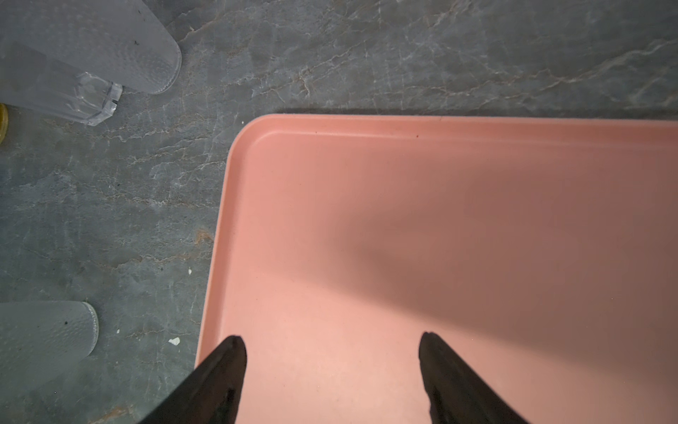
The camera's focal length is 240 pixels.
| range to the flat salmon-pink plastic tray at pixel 440,219 from gripper tips | 10 centimetres |
